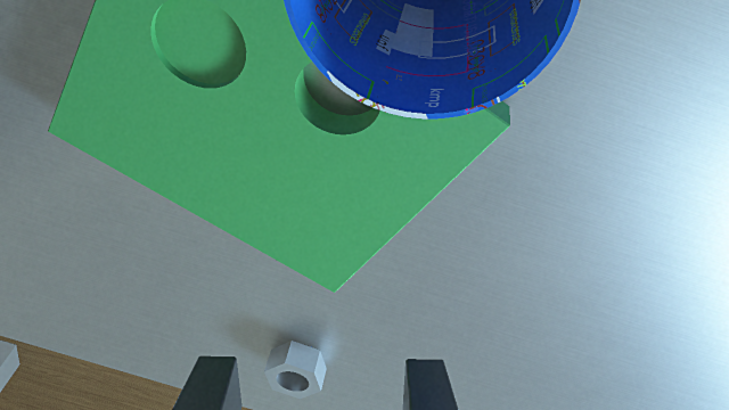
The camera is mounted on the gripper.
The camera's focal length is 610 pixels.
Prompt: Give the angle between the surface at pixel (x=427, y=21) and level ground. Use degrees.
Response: 81

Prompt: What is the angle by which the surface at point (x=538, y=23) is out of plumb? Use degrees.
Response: 3

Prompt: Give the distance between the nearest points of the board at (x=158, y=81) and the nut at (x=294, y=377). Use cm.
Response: 6

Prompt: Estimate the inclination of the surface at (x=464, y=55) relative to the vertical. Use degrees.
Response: 5

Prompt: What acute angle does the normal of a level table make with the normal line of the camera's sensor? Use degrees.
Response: 41

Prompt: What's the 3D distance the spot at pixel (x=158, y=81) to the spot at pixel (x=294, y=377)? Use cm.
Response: 17

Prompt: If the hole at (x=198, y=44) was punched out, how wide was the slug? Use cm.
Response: 3

